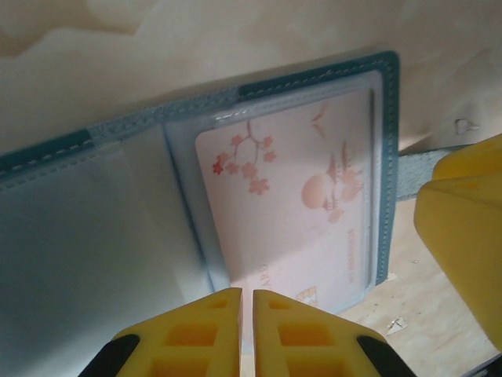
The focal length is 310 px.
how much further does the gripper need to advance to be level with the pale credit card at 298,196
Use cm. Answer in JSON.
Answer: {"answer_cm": 2.3}
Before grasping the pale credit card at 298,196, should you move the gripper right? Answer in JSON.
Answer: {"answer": true}
